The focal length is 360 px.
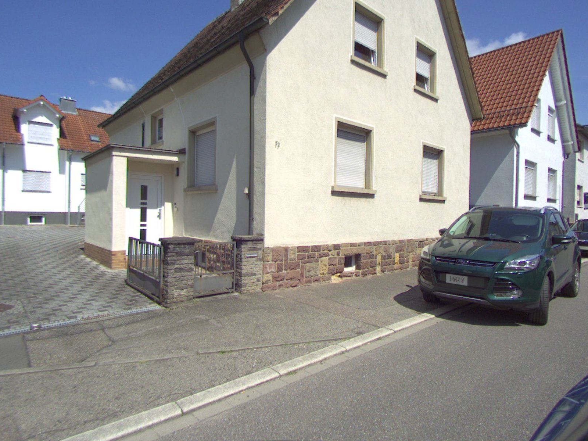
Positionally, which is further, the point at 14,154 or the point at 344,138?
the point at 14,154

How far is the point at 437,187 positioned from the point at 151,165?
26.7 feet

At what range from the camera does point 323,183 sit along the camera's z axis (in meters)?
7.52

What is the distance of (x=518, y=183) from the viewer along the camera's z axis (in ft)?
49.3

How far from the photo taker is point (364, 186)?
8.30 meters

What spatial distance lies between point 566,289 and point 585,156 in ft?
75.0

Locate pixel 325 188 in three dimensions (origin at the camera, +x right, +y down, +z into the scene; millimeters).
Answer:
(650, -631, 7563)

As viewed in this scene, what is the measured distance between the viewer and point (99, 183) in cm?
870

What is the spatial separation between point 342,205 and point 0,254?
915cm

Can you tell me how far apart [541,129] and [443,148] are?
9.29 meters

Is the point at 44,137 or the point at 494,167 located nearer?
the point at 494,167

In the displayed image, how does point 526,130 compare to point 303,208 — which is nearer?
point 303,208

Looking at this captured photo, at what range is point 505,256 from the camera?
5.13m

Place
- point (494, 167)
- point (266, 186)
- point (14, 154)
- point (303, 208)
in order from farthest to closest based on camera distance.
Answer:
point (14, 154), point (494, 167), point (303, 208), point (266, 186)

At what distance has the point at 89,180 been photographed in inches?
373

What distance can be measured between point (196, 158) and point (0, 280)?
454 cm

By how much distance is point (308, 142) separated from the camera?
715 cm

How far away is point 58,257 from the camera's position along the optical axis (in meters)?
9.45

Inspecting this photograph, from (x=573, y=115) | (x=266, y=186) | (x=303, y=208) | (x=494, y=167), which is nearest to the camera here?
(x=266, y=186)

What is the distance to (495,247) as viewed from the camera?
550 cm

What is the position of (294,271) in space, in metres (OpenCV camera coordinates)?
(0.00, 0.92, 6.89)

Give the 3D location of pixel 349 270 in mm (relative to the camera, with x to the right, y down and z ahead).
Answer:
(1223, 1076, 8176)

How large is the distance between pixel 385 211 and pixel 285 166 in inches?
132
